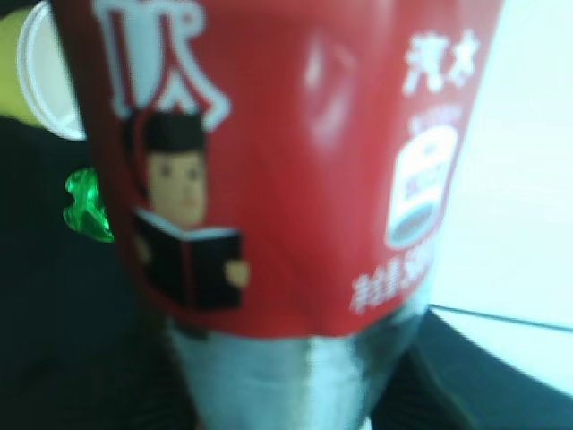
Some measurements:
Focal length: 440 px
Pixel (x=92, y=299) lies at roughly 13 in from the camera.
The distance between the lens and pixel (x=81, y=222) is 12 in.
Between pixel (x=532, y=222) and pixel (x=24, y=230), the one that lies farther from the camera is pixel (x=532, y=222).
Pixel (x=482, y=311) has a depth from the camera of 16 in.
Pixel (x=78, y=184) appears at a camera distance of 12 in.
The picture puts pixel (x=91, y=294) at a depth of 13 in.
